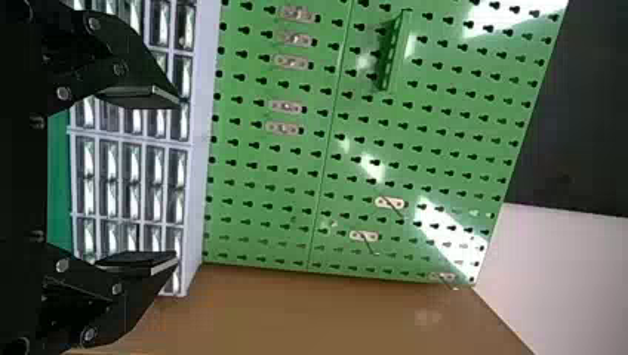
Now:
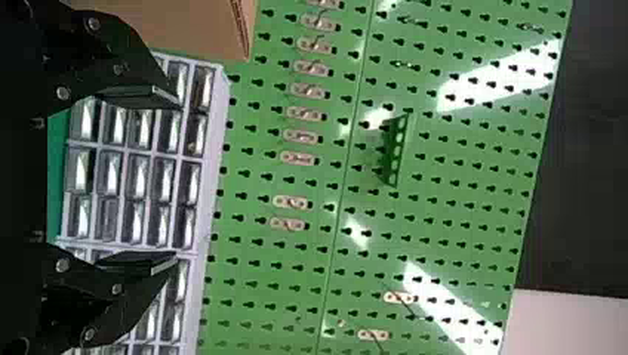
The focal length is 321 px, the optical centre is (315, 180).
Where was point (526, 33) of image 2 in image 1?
out of view
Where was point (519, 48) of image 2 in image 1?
out of view
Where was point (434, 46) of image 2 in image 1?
out of view
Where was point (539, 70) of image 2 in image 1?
out of view
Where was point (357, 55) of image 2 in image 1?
out of view
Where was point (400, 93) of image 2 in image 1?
out of view
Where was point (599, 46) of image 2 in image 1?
out of view
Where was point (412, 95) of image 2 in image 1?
out of view
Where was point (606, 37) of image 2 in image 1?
out of view
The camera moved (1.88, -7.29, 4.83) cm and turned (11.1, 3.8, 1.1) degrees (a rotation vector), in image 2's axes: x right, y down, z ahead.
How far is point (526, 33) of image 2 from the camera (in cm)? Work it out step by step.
Same point in image 1: out of view, so can't triangulate
Depth ~ 80.0 cm
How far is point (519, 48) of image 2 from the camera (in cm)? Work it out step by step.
Same point in image 1: out of view, so can't triangulate
Depth ~ 80.9 cm
